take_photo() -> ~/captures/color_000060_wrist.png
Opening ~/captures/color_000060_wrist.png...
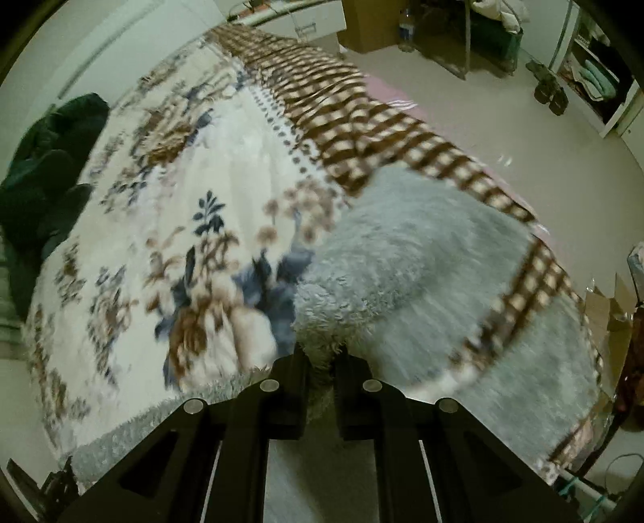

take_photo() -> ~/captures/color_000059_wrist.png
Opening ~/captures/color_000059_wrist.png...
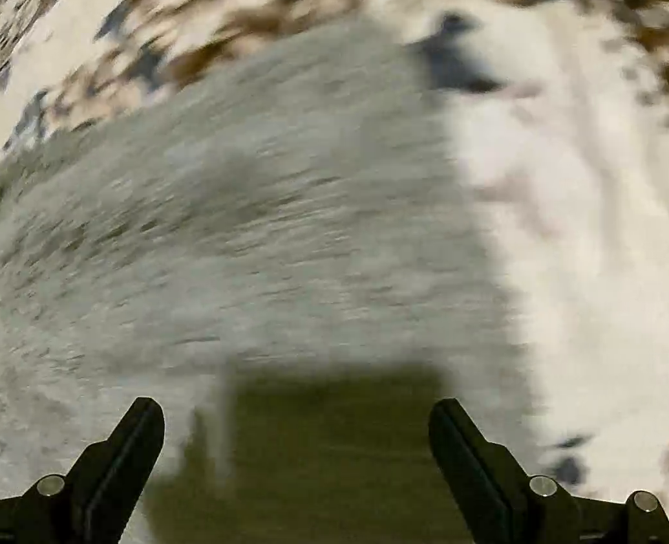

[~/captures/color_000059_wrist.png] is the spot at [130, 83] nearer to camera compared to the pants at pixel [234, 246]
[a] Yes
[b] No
b

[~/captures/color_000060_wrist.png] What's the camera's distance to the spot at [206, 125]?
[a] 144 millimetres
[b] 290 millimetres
b

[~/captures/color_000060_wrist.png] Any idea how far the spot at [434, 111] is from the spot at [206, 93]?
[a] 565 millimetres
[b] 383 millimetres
b

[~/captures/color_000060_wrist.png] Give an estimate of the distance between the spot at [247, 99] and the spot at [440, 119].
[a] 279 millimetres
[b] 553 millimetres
a

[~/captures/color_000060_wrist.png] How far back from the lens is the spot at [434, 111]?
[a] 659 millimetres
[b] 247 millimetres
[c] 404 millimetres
b

